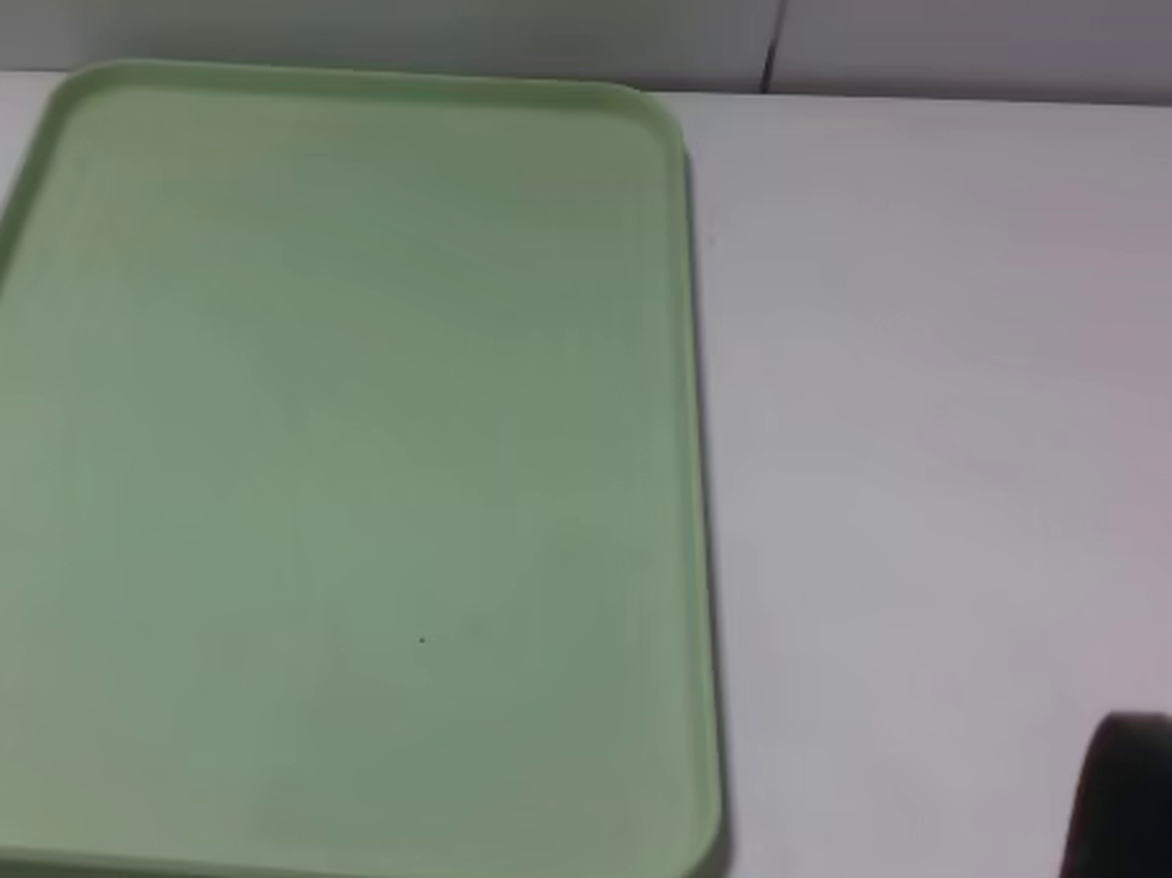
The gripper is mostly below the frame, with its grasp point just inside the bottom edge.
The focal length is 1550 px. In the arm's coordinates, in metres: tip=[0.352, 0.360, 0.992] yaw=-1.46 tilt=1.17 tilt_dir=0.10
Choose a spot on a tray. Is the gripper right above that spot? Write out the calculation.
Tray: pixel (305, 469)
Spot straight below the gripper: below the image
Error right in the image ≈ -0.015 m
Error up in the image ≈ 0.303 m
Image right, in the arm's axes = (cos(yaw), sin(yaw)) = (cos(-1.46), sin(-1.46)) = (0.111, -0.994)
Image up, in the arm's axes = (-sin(yaw), cos(yaw)) = (0.994, 0.111)
Move = error right × image right + error up × image up = -0.015 × (0.111, -0.994) + 0.303 × (0.994, 0.111) = (0.300, 0.049) m
Target = tip + move = (0.352, 0.360) + (0.300, 0.049) = (0.652, 0.409) m
Distance to move = √(0.300² + 0.049²) = 0.304 m
Lined up (within 0.02 m)? 0.304 ≥ 0.02, so no
